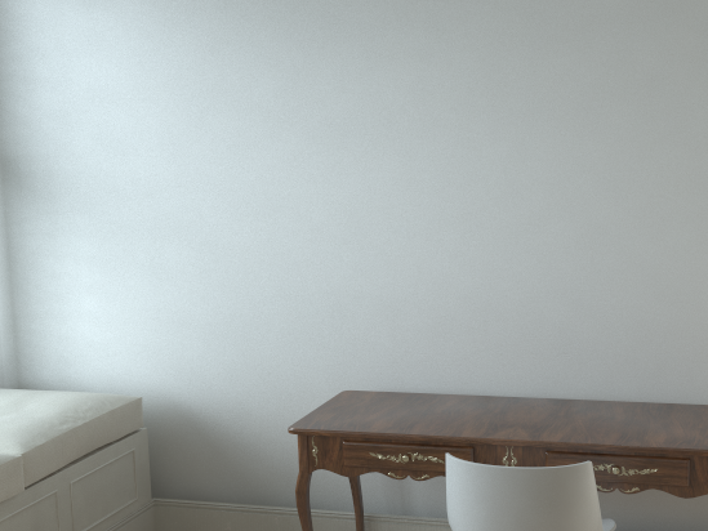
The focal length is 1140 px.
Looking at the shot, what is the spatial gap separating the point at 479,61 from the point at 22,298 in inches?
81.4

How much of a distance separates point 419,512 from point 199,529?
867 mm

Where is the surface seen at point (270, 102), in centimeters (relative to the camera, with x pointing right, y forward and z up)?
(-30, 419, 59)

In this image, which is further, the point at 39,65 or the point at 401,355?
the point at 39,65

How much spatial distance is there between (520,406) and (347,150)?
1108mm

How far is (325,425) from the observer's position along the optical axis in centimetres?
364

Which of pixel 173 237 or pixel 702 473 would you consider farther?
pixel 173 237

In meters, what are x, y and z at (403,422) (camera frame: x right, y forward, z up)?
(0.16, 3.65, -0.50)

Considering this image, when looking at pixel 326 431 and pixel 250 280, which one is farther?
pixel 250 280

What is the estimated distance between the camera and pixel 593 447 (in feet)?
10.9

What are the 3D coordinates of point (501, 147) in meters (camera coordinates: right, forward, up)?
(0.51, 3.93, 0.41)

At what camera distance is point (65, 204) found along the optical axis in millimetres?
4530

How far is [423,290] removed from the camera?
4089 millimetres

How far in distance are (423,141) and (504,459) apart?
1.21 meters

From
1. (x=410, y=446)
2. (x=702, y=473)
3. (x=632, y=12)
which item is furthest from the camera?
(x=632, y=12)

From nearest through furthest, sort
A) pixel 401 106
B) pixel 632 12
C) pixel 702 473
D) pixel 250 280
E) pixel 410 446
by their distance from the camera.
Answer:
pixel 702 473 → pixel 410 446 → pixel 632 12 → pixel 401 106 → pixel 250 280

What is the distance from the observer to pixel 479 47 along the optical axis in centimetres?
392

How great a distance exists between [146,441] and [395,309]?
111 cm

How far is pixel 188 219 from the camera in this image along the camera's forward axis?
4.36 metres

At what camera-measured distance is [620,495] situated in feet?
12.9

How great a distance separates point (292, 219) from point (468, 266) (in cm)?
68

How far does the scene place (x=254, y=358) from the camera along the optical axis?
434cm

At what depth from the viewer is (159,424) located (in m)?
4.52
